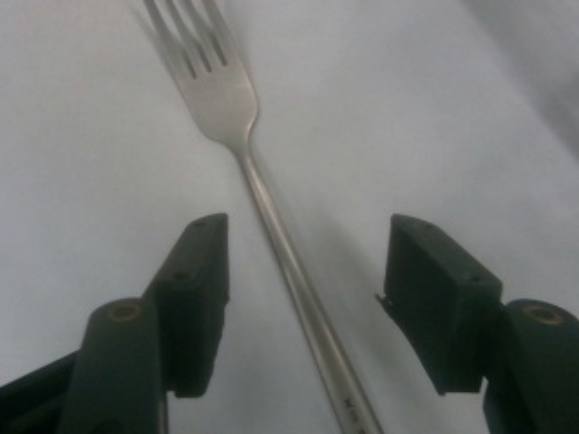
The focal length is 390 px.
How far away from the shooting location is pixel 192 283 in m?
0.071

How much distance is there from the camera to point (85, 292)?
5.46 inches

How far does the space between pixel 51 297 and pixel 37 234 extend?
2.4cm

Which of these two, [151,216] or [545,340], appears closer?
[545,340]

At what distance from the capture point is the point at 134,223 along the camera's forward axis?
0.139 meters

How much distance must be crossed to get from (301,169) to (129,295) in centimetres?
7.6

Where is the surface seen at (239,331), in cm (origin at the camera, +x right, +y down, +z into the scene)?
(-1.7, 4.0, 13.7)

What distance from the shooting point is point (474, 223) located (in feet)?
0.446

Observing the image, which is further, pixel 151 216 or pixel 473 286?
pixel 151 216

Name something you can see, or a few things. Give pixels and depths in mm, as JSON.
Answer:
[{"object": "metal fork", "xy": [243, 150], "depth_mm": 139}]

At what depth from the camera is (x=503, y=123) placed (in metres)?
0.137

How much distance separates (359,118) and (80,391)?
0.118 meters

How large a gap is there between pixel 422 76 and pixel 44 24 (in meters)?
0.141

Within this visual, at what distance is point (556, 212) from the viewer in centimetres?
13.6

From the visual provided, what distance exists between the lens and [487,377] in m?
0.071

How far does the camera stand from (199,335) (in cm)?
7.2

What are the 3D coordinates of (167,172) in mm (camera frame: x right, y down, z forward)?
(-44, -16, 140)

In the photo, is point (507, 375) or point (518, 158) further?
point (518, 158)
